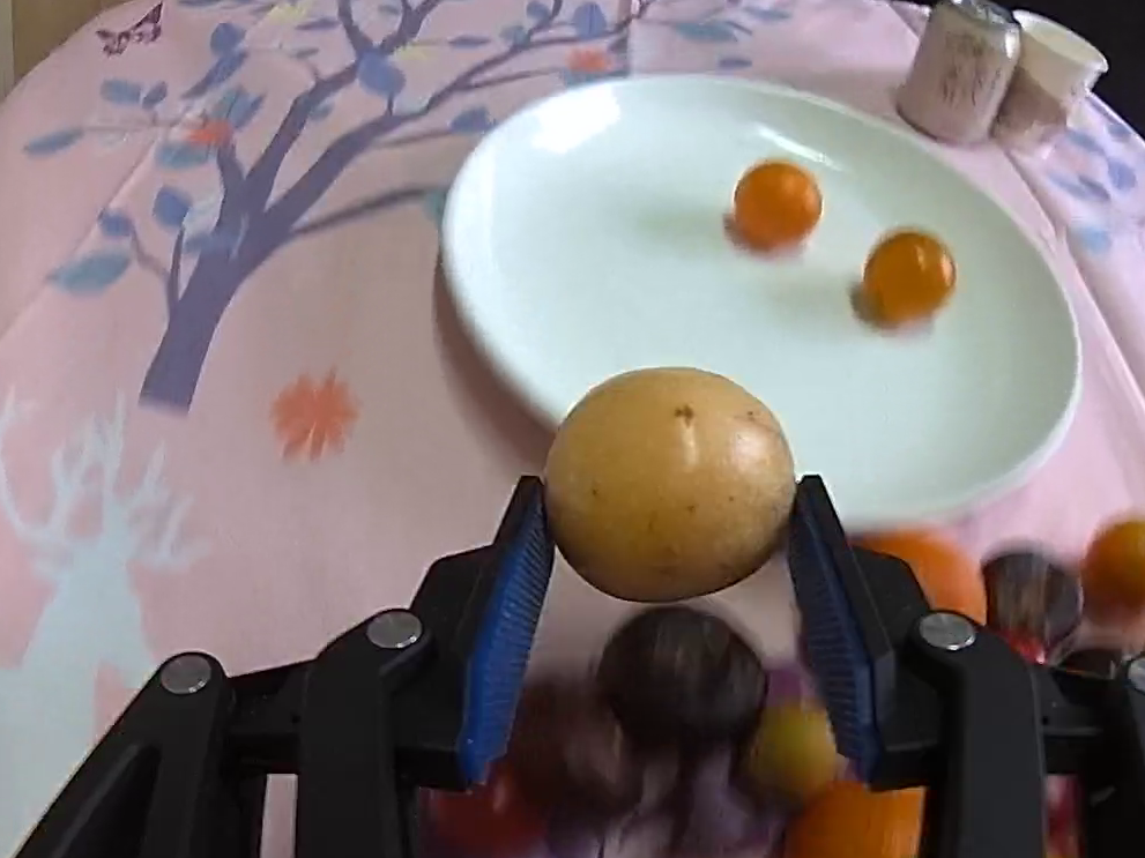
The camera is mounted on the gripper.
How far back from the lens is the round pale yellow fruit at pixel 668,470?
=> 9.9 centimeters
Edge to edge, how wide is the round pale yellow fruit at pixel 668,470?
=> 3.9 centimeters
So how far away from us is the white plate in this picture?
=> 28.1 centimeters
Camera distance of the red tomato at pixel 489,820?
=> 12.7 centimeters
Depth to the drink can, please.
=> 40.8 centimeters
